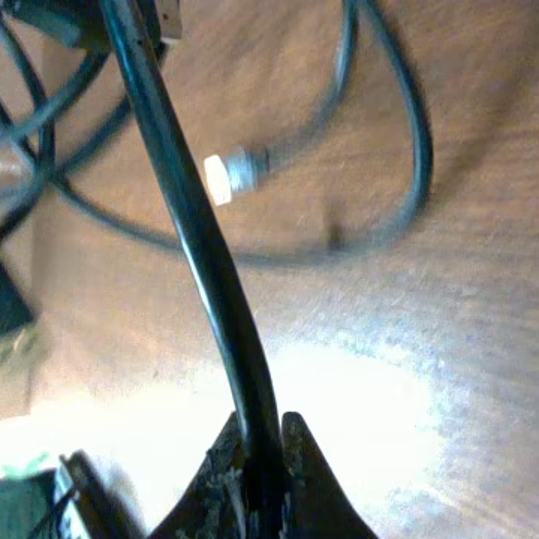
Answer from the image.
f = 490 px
[request] Lateral shift needed to align the end effector with the plug at column 235, row 172?
[reply] My estimate is 1.7 cm left.
[request] Need the vertical delta between the gripper's pointing axis and the plug at column 235, row 172 in end-effector coordinates.
[reply] Estimate: 1.3 cm up.
[request] What's the approach-axis offset to the plug at column 235, row 172 from the fingertips?
[reply] Roughly 17.0 cm ahead of the tips.
